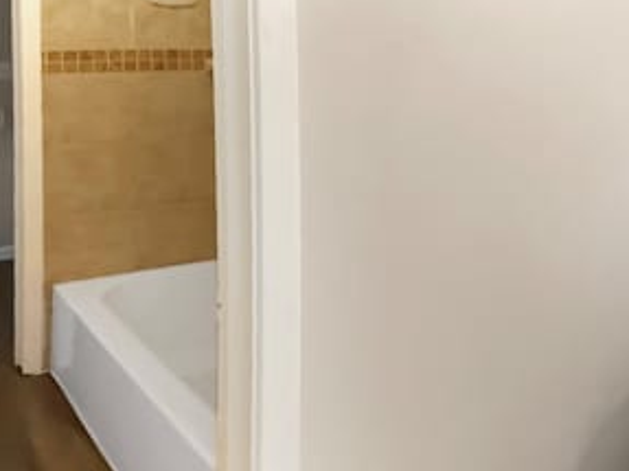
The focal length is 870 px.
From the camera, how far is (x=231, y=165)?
4.15 feet

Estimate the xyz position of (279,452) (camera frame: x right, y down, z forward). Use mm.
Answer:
(-53, 325, 1272)

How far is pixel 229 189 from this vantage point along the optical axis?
50.1 inches

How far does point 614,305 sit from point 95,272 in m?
2.29

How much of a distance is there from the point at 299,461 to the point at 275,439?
0.20 ft

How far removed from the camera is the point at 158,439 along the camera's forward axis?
2.14 metres

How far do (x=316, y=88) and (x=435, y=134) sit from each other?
0.24 meters

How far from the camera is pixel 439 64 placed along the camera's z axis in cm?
141

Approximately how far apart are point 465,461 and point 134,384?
1.12 m

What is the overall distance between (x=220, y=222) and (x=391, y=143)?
0.29 meters

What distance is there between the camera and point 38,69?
10.8ft

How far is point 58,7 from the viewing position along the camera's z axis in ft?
10.8

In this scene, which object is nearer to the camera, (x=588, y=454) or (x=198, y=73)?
(x=588, y=454)

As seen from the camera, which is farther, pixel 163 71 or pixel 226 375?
pixel 163 71

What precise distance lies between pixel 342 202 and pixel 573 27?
579 mm

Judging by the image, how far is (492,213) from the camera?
4.91 feet

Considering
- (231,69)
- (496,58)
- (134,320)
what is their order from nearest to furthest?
(231,69) < (496,58) < (134,320)

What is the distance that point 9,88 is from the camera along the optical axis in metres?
5.59

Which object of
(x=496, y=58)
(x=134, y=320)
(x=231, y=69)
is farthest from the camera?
(x=134, y=320)

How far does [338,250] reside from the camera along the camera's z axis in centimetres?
132

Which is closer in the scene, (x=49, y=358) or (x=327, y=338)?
(x=327, y=338)

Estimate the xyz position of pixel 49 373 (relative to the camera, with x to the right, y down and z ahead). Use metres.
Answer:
(-1.07, 0.56, 3.43)

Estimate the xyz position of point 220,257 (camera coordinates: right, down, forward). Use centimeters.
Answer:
(-14, 4, 133)
